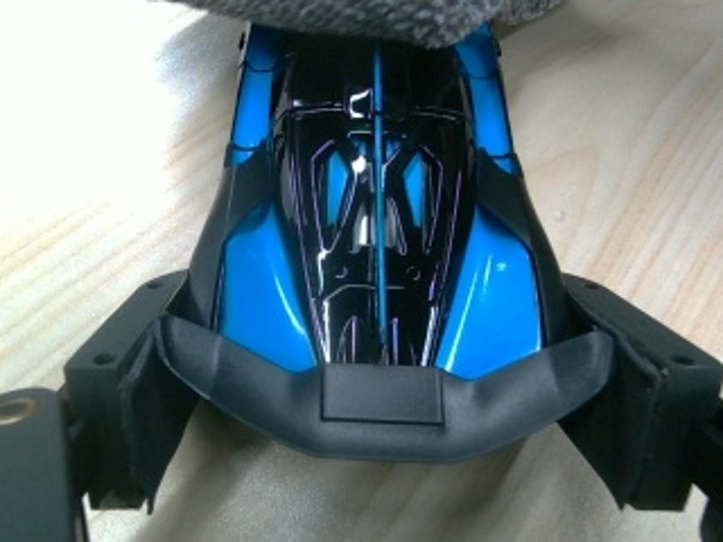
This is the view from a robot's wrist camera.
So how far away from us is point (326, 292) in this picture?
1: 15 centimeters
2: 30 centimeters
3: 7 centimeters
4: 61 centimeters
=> 3
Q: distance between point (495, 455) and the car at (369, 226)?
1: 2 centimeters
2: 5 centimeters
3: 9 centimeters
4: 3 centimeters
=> 2
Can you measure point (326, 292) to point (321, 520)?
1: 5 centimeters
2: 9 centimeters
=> 1
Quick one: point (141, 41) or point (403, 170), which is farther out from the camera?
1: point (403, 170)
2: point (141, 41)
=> 2
